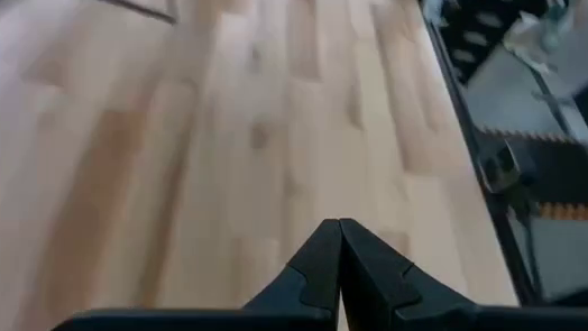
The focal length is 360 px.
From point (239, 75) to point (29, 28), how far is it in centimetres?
22.0

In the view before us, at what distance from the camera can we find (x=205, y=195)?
0.32m

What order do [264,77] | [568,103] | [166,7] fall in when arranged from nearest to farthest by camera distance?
[264,77] → [166,7] → [568,103]

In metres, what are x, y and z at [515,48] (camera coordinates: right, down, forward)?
(1.512, -0.796, 2.418)

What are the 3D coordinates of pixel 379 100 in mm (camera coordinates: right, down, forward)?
(107, -80, 448)

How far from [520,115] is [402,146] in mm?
1943

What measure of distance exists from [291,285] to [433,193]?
349 mm

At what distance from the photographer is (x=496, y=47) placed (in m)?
0.73

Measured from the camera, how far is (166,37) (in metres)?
0.43

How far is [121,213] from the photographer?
11.74 inches

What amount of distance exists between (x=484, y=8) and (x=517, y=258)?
524 mm

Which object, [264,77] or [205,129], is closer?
[205,129]

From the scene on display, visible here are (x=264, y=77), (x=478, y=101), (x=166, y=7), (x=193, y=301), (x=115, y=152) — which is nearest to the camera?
(x=193, y=301)

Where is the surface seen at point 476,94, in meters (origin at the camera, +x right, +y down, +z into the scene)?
(1.016, -0.394, 1.985)

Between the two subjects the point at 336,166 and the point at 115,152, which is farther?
the point at 336,166

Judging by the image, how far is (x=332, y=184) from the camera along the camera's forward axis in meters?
0.36

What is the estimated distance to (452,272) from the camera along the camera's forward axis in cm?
33.0

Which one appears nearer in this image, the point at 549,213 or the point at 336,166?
the point at 336,166

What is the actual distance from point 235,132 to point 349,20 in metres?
0.28

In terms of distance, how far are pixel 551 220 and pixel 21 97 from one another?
1861mm

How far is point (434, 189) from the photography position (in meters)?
0.38

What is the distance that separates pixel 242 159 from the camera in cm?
35.3

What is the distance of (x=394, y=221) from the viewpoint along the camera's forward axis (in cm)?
34.9
